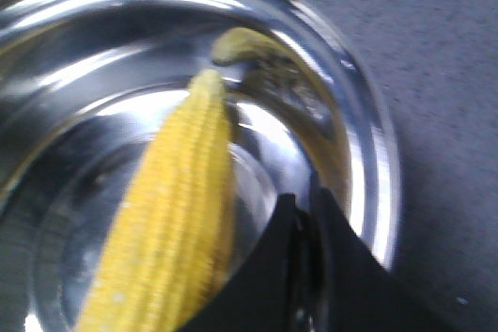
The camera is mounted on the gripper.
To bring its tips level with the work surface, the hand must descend 7 inches.
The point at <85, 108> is 3 inches above the work surface.
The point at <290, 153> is 3 inches above the work surface.
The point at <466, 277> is 0 inches above the work surface.
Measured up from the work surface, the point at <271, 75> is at 4 inches.
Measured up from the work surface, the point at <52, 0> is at 5 inches.
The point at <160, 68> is 3 inches above the work surface.
